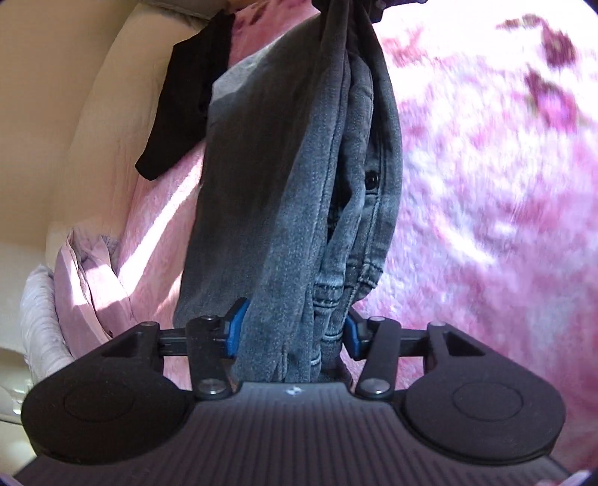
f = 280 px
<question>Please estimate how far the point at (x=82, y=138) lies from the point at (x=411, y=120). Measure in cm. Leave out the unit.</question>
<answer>77.5</answer>
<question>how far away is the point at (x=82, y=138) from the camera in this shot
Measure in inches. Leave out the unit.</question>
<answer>21.1</answer>
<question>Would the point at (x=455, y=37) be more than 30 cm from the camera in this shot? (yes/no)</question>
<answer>no</answer>
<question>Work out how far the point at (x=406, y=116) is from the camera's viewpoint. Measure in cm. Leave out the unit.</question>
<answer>16.3</answer>
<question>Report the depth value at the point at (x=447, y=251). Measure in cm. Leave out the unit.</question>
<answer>13.4</answer>
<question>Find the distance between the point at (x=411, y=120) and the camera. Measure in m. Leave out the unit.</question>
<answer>0.161</answer>
